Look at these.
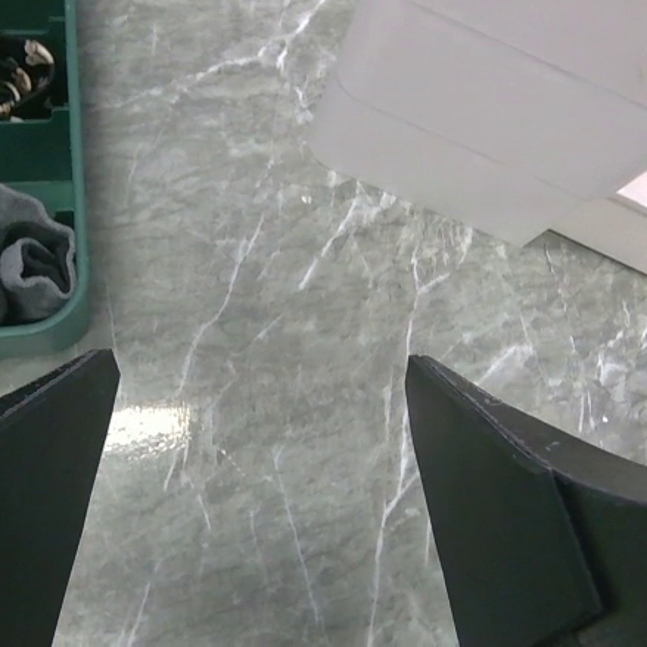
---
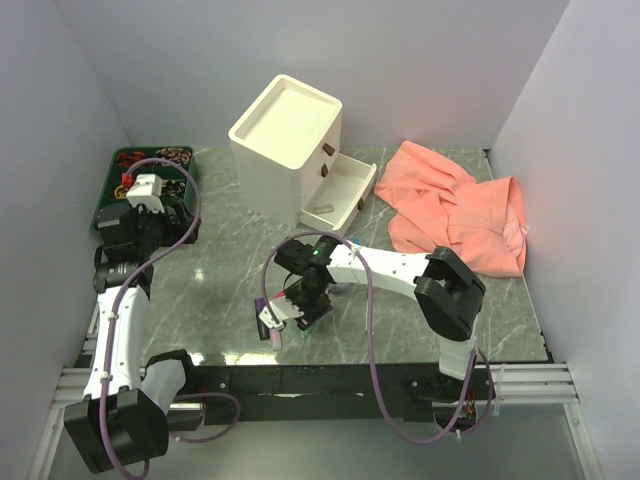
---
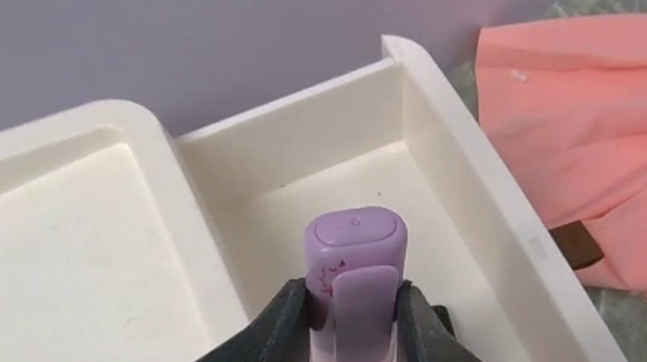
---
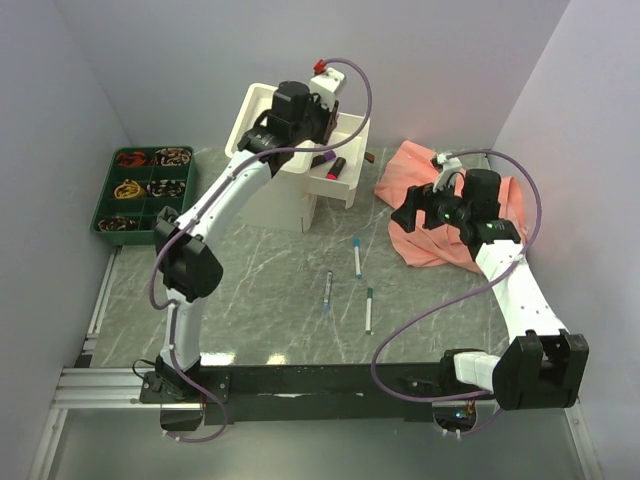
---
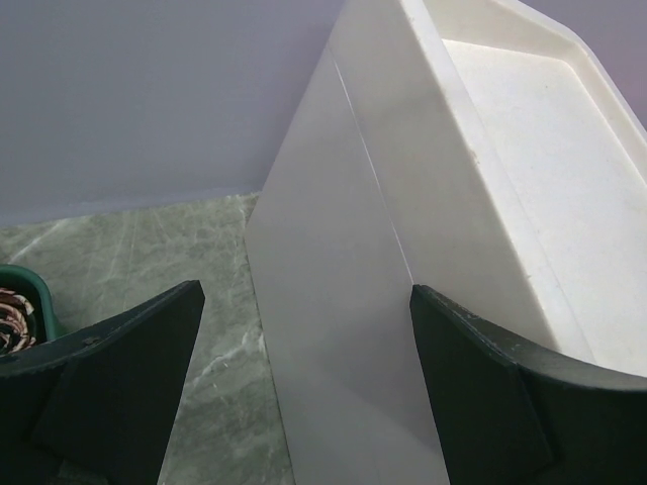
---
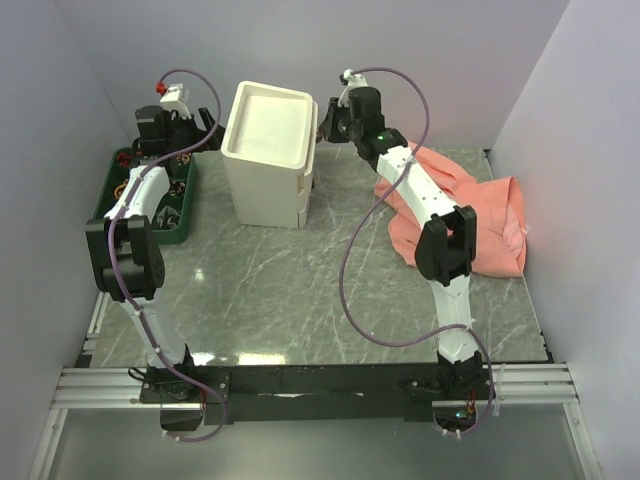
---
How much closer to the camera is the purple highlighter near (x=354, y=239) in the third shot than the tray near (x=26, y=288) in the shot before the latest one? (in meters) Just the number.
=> 0.117
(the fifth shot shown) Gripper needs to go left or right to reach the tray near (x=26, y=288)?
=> left
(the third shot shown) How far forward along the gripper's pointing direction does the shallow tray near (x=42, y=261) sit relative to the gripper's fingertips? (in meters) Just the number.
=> 0.056
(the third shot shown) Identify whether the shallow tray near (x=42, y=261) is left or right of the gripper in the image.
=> left
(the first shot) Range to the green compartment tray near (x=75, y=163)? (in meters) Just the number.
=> 0.290
